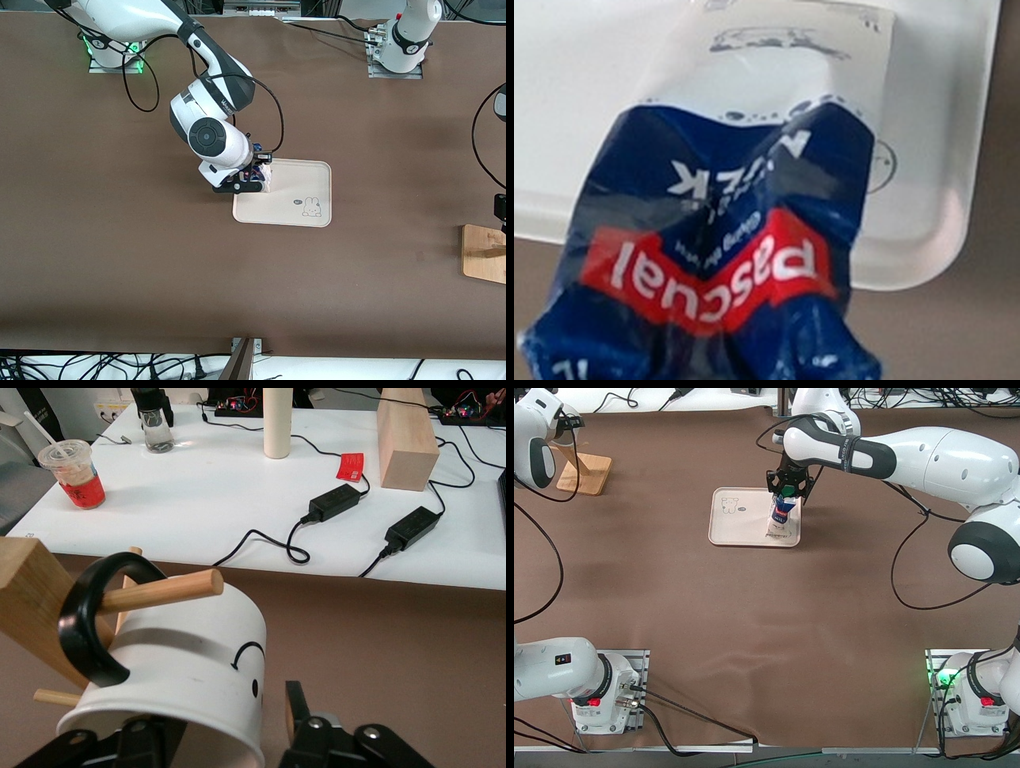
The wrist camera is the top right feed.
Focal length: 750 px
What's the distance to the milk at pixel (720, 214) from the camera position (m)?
0.141 m.

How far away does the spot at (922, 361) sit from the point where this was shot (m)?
0.342 m.

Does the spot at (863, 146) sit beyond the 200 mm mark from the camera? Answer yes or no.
No.

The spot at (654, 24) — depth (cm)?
29.1 cm.

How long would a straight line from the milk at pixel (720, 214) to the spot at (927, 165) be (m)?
0.166 m.

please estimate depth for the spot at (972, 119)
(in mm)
275 mm.

